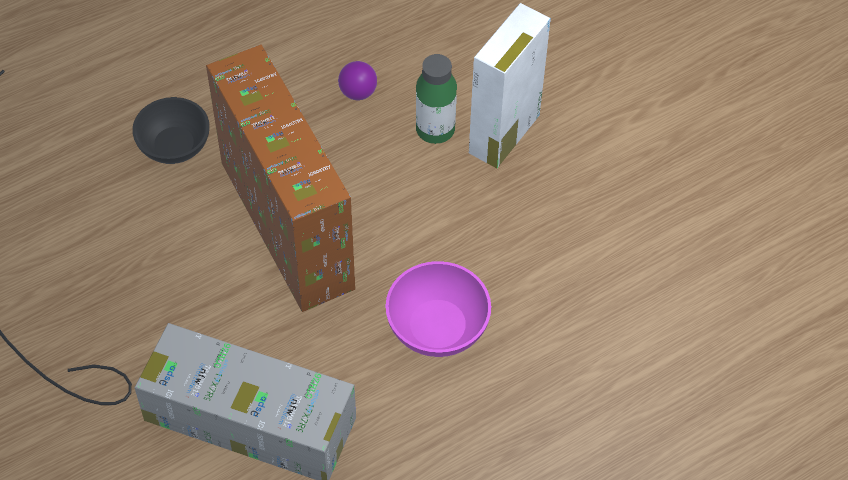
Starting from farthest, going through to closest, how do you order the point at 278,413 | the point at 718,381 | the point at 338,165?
the point at 338,165, the point at 718,381, the point at 278,413

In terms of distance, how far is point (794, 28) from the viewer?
1.843 metres

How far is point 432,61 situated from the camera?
1676 millimetres

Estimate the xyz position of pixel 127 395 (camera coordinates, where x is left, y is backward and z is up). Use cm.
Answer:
(28.5, -158.2, -14.9)

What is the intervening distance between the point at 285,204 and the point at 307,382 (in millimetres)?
165

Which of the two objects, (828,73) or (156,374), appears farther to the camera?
(828,73)

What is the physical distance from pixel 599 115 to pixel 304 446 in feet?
1.719

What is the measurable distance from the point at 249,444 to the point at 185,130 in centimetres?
39.2

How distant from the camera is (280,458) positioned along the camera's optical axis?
1527mm

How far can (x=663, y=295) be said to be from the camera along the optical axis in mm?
1652

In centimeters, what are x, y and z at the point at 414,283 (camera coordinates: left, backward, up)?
(0.9, -163.3, -4.3)

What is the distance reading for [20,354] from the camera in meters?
1.605

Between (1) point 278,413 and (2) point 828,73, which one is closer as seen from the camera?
(1) point 278,413

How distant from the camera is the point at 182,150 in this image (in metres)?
1.738

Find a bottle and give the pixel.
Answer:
[436, 100]

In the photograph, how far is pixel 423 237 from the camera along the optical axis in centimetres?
168.7

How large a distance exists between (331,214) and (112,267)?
27.5 centimetres

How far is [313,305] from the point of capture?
1.637 m
